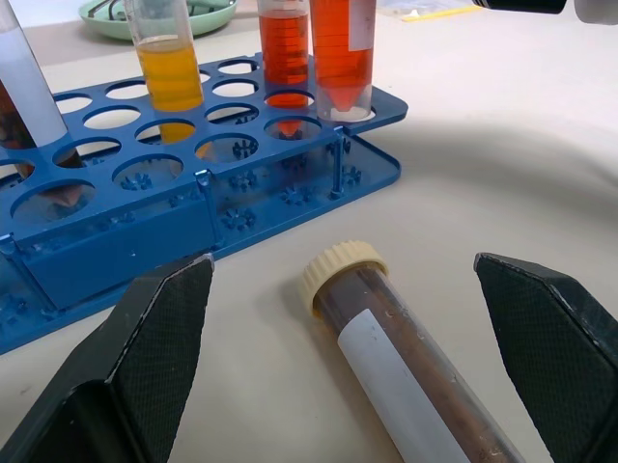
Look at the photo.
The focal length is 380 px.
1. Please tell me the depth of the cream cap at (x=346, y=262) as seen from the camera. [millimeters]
~137 mm
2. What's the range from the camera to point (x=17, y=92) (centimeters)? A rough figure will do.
~16 cm
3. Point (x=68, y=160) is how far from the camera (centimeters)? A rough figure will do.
~18 cm
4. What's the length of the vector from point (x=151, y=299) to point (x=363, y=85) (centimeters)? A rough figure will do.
~15 cm
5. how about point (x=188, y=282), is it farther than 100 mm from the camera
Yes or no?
no
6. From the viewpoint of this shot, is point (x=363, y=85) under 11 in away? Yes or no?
yes
